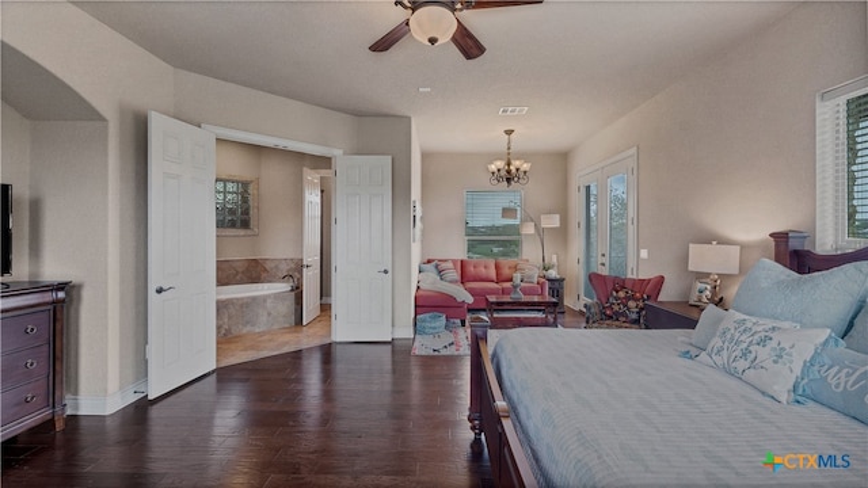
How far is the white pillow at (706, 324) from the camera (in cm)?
213.1
